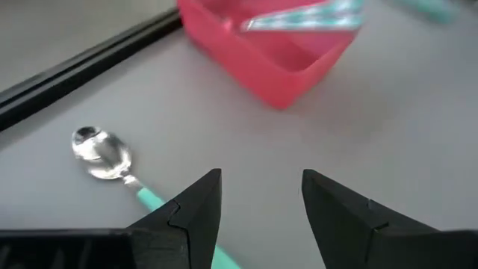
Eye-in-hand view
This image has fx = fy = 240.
Does the teal spoon located at column 120, row 166 lie on the left-hand or right-hand side of the gripper? Reply in plain English.
Answer:
Pretty sure it's left.
How far is the teal spoon located at column 120, row 166 in front of your fingers, counting only the direction they point? (Unit: centimeters) Reply in plain English.
Answer:
About 9.4 cm along the axis.
